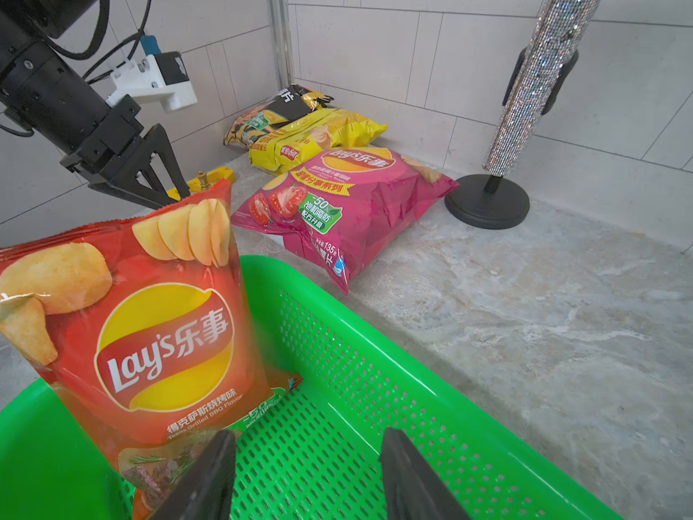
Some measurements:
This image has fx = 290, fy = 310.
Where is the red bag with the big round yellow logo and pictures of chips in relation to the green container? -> Partly inside it, at the left.
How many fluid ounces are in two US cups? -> 16 fluid ounces
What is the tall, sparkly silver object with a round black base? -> It looks like a stand or post with a glittery silver covering.
How far away does the yellow bag at (318, 134) sit from the point where this was shot (millimetres)? Answer in JSON. -> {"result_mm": 474}
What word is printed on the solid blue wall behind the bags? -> The wall isn't blue; it's pale tile with no word on it.
